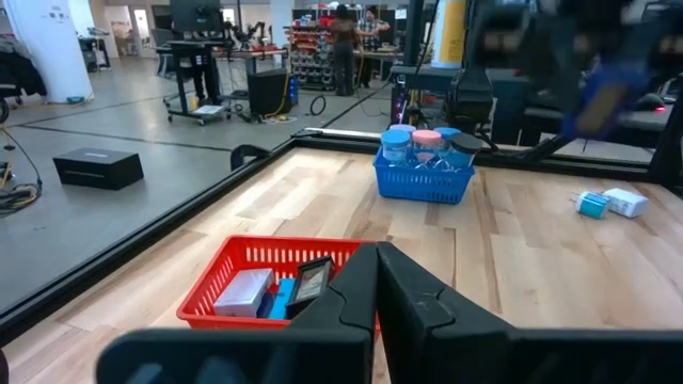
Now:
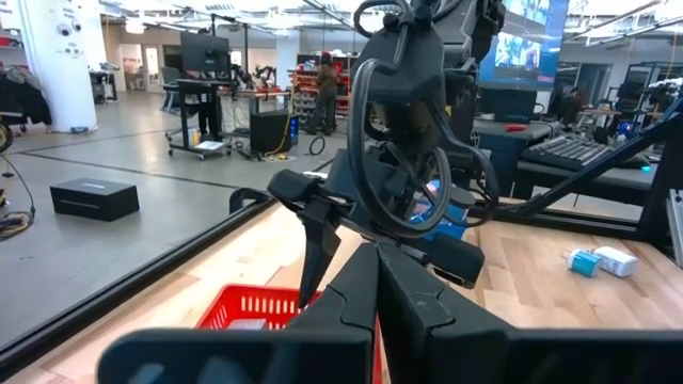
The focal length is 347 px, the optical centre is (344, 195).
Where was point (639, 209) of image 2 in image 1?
[651, 151]
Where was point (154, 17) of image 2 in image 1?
out of view
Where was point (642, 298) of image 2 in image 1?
[652, 236]
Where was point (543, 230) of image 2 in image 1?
[551, 176]
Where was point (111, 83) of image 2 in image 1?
[102, 49]
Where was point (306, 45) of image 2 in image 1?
[302, 0]
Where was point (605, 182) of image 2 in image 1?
[616, 125]
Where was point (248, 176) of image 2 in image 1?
[249, 139]
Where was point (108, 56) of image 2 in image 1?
[95, 20]
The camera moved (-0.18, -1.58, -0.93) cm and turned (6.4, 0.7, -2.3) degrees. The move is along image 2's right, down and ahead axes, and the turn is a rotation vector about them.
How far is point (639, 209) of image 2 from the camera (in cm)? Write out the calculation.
In image 1: (651, 151)
Lens distortion: small
Without the rotation = (651, 151) rotated by (-6.4, -0.7, 2.3) degrees = (642, 202)
Shift in y = 202 - 209 = -7 px, too small to triangulate
Depth by eye: about 81.1 cm
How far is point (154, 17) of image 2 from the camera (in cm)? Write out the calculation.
In image 1: out of view, so can't triangulate
Depth by eye: about 502.1 cm
